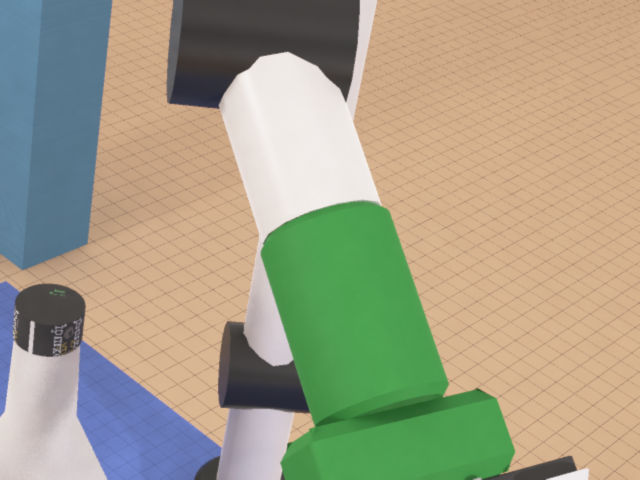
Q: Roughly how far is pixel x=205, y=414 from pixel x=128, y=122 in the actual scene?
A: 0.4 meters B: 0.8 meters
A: B
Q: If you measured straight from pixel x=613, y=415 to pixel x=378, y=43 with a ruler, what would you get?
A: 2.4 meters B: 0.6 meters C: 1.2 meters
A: C
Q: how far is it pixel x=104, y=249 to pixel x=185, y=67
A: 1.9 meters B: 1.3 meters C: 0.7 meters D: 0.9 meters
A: A
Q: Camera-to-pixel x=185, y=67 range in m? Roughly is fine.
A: 0.5 meters.
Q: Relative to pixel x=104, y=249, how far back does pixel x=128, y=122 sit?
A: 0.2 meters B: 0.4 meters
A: B
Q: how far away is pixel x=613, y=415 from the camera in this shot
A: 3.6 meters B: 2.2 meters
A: B
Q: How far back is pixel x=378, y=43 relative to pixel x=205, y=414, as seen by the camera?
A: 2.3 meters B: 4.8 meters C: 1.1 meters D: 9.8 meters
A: C
